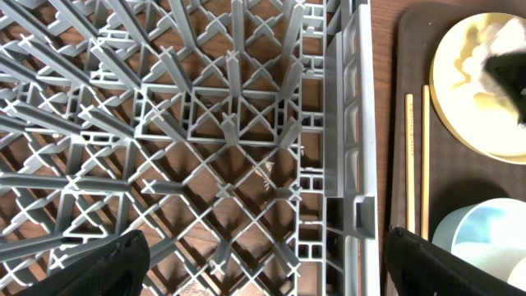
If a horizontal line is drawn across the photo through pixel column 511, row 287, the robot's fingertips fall above it.
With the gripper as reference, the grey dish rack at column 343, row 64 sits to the right.
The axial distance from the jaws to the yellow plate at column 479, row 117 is 23 cm.
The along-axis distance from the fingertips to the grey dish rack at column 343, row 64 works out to 19 cm.
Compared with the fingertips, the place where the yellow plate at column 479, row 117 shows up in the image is higher.
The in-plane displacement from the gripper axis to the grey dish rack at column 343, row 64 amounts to 7 cm right and 3 cm up.
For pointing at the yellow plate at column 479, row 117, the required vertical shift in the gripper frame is down.
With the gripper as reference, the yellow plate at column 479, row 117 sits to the right.
